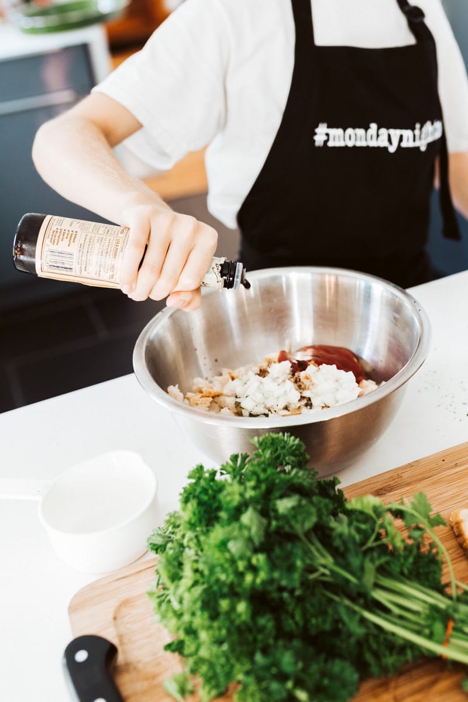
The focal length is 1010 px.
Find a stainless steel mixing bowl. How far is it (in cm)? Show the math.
Location: (287, 327)
Opposite edges: (136, 368), (428, 344)
Size in the image = √((428 - 136)² + (368 - 344)²) = 293 px
Actual size ≈ 27.2 cm
Distance from the camera = focal length · actual size / size in the image = 1010 · 27.2 / 293 = 93.8 cm
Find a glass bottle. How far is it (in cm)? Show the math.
Location: (92, 252)
Opposite edges: (14, 239), (248, 284)
Size in the image = √((248 - 14)² + (284 - 239)²) = 238 px
Actual size ≈ 18.0 cm
Distance from the camera = focal length · actual size / size in the image = 1010 · 18.0 / 238 = 76.4 cm
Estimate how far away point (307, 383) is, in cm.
85.1
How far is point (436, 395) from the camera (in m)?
0.92
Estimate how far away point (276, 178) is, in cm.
110.5
